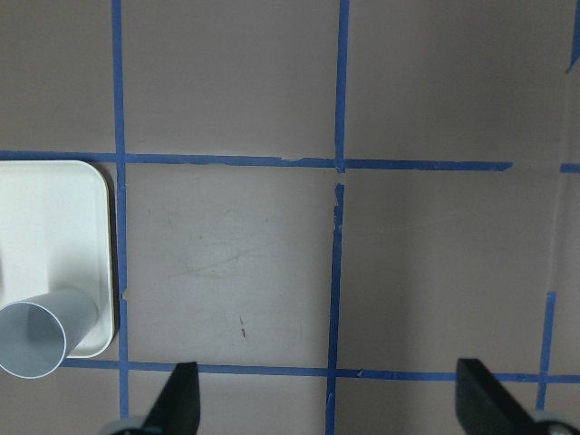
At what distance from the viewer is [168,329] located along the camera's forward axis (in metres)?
0.483

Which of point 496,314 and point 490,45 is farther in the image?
point 496,314

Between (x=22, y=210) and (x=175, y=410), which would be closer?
(x=175, y=410)

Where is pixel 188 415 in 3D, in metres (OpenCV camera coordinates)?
(-0.033, 0.061, 0.131)

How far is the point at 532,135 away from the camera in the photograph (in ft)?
1.477

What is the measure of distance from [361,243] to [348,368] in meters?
0.146

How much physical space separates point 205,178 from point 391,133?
0.209 metres

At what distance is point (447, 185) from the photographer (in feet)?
1.503

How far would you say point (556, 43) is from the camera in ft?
1.441

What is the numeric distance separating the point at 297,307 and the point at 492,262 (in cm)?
22.3

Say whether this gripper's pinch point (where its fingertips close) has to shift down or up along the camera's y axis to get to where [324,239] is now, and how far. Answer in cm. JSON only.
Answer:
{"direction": "up", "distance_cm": 3.5}

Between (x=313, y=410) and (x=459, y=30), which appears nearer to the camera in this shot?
(x=459, y=30)

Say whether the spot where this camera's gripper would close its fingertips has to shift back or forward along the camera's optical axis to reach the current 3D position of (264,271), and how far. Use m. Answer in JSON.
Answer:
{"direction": "forward", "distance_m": 0.313}

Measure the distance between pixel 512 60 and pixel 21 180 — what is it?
21.55 inches

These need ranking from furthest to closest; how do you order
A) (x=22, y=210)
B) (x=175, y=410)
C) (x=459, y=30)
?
(x=22, y=210) → (x=459, y=30) → (x=175, y=410)

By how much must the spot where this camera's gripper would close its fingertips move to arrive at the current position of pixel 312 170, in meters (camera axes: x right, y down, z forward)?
(0.009, -0.110, 0.299)

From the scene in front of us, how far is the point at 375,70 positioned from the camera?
0.446 m

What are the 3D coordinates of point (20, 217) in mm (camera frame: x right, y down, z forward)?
(-304, -2, 469)

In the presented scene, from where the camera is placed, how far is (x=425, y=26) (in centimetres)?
44.0

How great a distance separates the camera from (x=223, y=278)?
18.69 inches

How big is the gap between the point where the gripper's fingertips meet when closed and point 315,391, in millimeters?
357

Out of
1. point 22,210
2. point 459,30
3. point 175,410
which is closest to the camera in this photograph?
point 175,410

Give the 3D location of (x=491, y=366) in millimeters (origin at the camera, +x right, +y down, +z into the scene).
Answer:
(228, 169, 480)

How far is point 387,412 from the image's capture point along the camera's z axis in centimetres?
48.9

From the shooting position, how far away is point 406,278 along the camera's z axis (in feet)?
1.544

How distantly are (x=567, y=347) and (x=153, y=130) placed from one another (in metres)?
0.524

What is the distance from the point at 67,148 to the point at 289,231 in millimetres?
261
